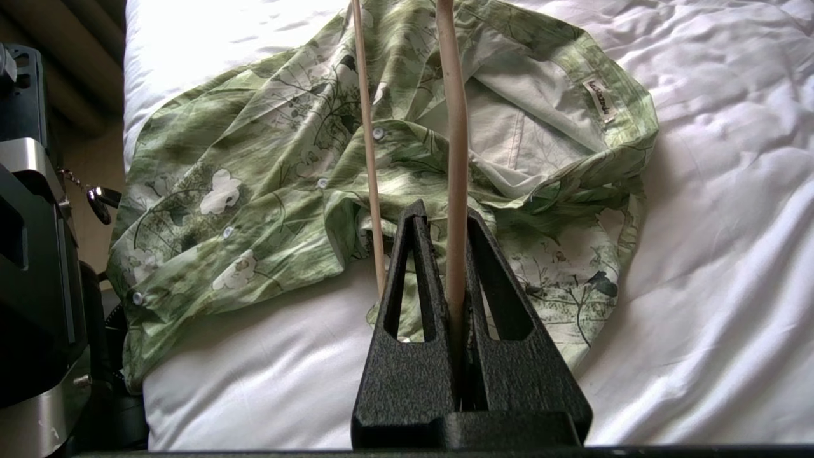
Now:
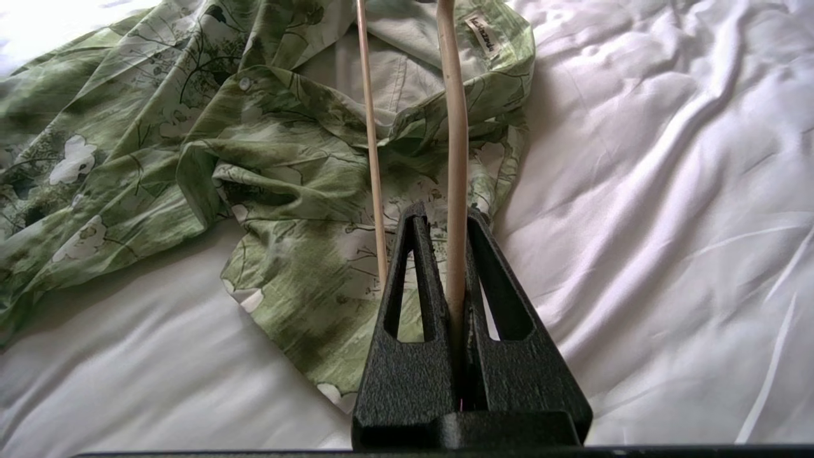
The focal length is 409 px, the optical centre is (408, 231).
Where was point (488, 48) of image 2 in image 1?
[603, 111]
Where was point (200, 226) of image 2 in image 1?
[339, 267]
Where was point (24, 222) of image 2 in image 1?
[180, 248]
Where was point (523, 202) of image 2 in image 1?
[642, 271]
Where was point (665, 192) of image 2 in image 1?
[787, 273]
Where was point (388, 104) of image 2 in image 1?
[507, 160]
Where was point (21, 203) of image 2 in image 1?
[177, 229]
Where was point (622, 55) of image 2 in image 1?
[739, 127]
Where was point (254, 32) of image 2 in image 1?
[384, 83]
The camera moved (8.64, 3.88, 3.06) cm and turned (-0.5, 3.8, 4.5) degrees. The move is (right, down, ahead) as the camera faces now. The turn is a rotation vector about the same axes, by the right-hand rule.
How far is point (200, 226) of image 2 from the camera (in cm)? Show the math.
Match in image 1: (339, 267)
Lens distortion: small
With the camera's turn undone = (339, 267) rotated by (0.5, -3.8, -4.5) degrees = (314, 270)
Disparity in x = 314 - 200 = 114 px
Pixels from centre = 314 - 408 = -94 px
Depth = (focal length * move right - pixels from centre * move ahead) / disparity = (409 * 8.64 - (-94) * 3.06) / 114 = (3533.76 - (-287.64)) / 114 = 3821.4 / 114 = 33.5 cm
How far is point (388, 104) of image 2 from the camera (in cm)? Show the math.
Match in image 1: (507, 160)
Lens distortion: small
With the camera's turn undone = (507, 160) rotated by (0.5, -3.8, -4.5) degrees = (473, 151)
Disparity in x = 473 - 388 = 85 px
Pixels from centre = 473 - 408 = 65 px
Depth = (focal length * move right - pixels from centre * move ahead) / disparity = (409 * 8.64 - 65 * 3.06) / 85 = (3533.76 - 198.9) / 85 = 3334.86 / 85 = 39.2 cm
